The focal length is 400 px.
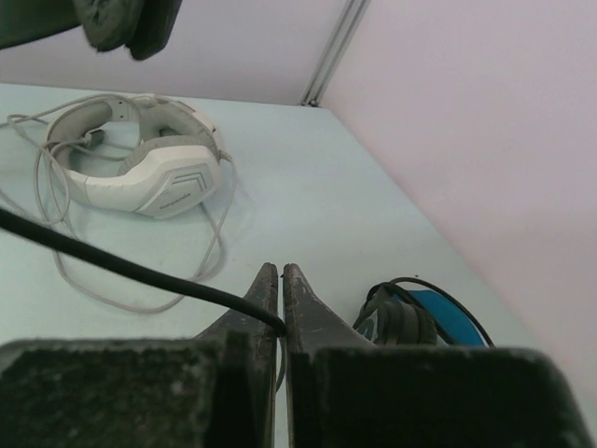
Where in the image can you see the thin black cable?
(70, 246)

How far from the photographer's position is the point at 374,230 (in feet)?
2.136

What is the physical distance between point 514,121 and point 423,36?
8.94 inches

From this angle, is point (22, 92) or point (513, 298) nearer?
point (22, 92)

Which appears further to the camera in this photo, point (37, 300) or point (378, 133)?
point (378, 133)

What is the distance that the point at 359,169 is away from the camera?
0.771m

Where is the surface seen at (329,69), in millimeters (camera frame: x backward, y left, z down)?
(-894, -69, -343)

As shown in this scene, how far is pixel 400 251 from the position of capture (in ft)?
2.101

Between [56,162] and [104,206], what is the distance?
6.5 cm

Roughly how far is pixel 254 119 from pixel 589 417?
2.249 feet

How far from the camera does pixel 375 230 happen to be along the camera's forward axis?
2.141 ft

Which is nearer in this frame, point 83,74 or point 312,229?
point 312,229

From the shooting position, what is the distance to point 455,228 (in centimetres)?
71.2

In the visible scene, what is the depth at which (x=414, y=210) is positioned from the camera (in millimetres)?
747

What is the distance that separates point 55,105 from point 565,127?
0.711 meters

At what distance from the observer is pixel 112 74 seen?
678 millimetres

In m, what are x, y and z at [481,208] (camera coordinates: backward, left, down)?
(-0.671, -0.301, -0.025)

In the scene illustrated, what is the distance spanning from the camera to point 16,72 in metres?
0.599
